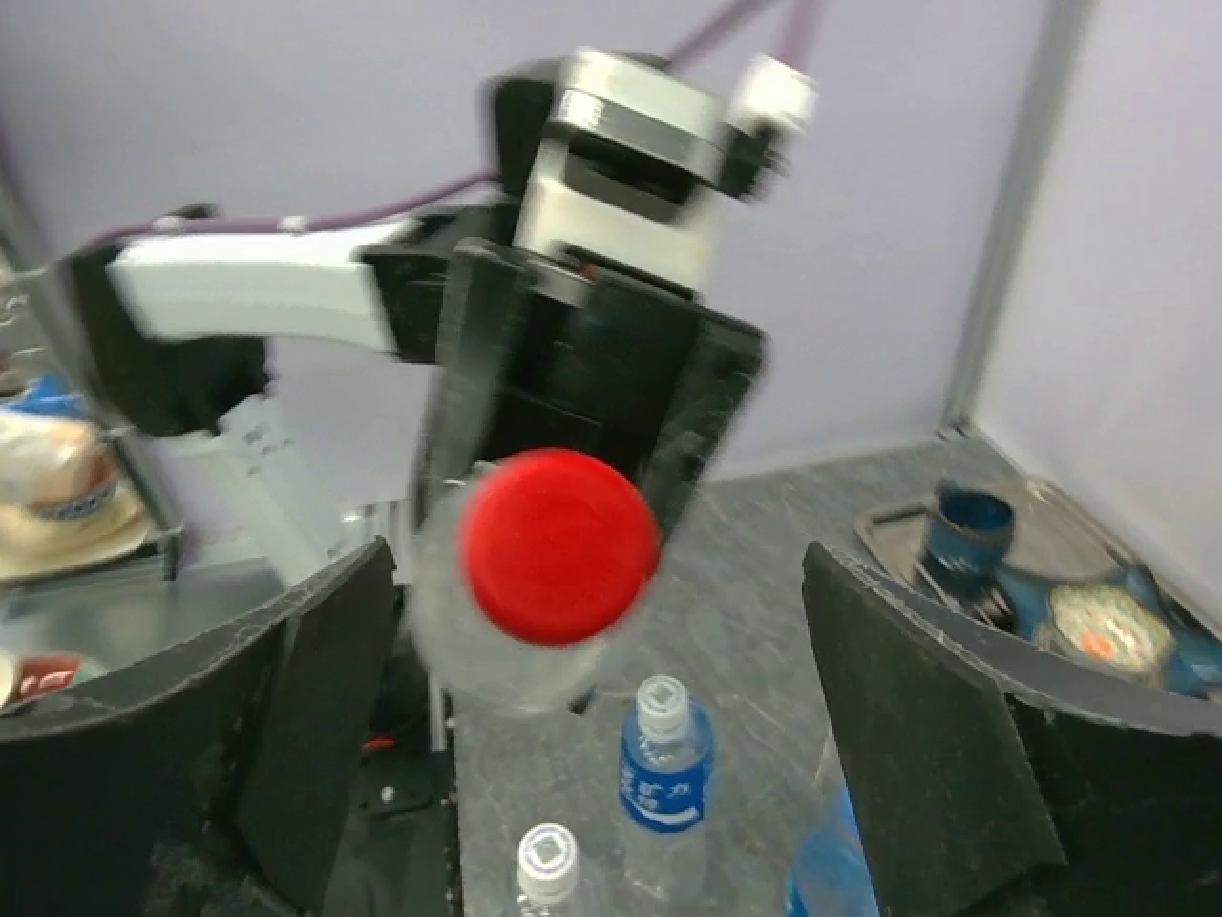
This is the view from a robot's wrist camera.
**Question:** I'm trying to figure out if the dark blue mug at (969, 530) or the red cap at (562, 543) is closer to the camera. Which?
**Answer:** The red cap.

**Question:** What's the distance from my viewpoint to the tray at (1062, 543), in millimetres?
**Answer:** 807 millimetres.

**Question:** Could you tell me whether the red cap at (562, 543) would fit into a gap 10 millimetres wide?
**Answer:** No.

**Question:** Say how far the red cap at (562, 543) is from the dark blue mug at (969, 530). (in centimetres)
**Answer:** 74.2 centimetres.

